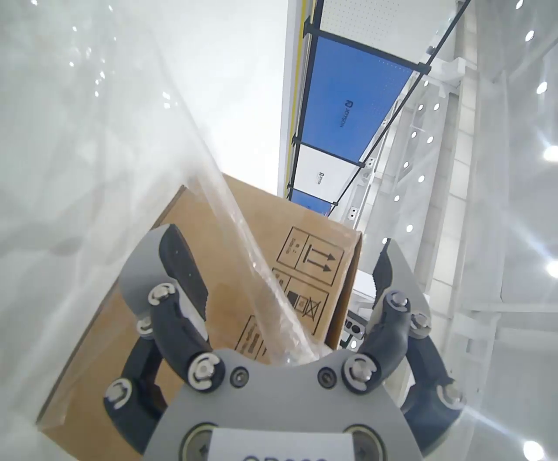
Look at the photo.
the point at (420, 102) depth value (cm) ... 854.6
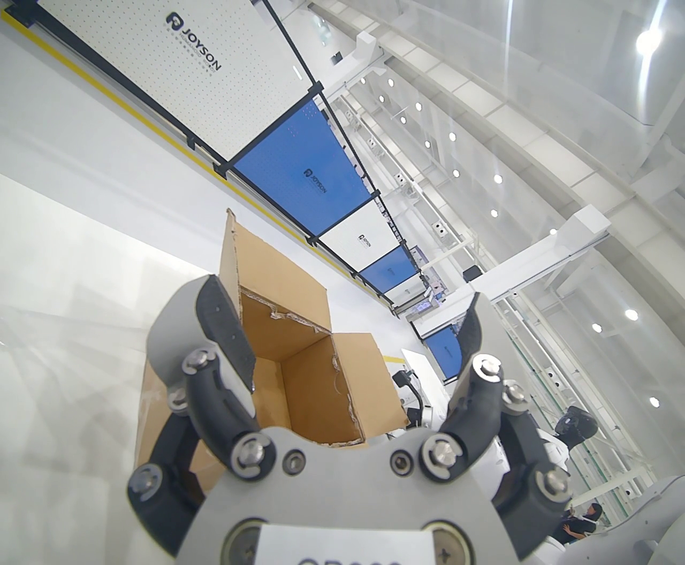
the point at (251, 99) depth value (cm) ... 196.7
